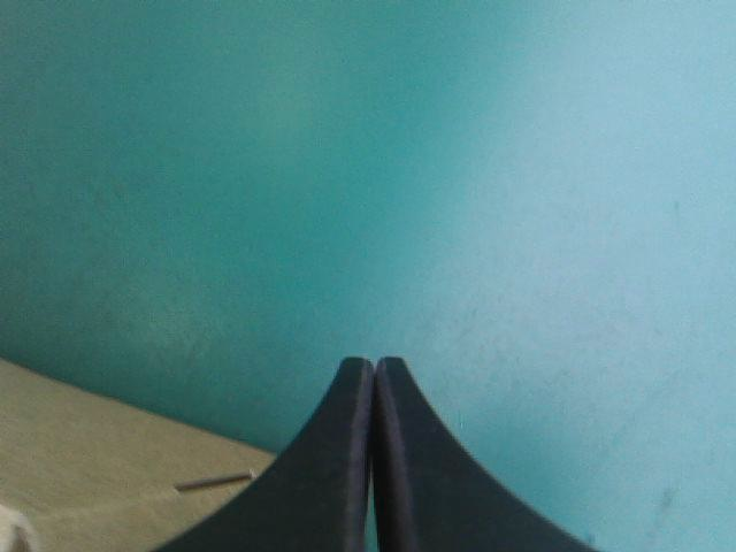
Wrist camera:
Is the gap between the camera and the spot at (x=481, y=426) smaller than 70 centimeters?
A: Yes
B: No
A: Yes
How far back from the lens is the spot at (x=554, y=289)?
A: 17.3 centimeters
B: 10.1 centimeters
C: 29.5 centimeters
C: 29.5 centimeters
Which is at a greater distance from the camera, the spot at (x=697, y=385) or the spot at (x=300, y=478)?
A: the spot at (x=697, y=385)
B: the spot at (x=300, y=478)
A: the spot at (x=697, y=385)
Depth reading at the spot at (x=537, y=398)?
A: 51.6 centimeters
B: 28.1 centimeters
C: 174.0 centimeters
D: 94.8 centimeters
B: 28.1 centimeters
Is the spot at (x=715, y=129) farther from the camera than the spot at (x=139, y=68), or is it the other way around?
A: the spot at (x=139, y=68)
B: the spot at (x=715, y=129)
A: the spot at (x=139, y=68)
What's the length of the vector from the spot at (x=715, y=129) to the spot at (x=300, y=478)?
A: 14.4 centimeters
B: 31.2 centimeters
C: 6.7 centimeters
B: 31.2 centimeters
